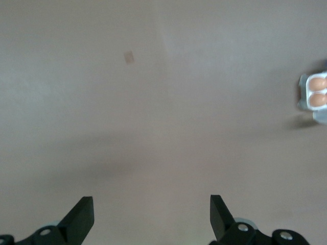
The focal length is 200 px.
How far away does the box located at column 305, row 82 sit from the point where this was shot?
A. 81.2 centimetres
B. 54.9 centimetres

B

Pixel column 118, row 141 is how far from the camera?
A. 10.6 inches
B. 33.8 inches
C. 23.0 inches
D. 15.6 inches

C

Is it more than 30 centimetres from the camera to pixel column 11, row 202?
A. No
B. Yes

B

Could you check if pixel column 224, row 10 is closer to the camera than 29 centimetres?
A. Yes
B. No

B

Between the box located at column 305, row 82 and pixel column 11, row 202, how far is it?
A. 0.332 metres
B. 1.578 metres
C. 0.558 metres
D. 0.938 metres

D

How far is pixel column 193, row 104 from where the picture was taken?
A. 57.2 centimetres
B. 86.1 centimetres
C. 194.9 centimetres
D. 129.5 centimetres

A

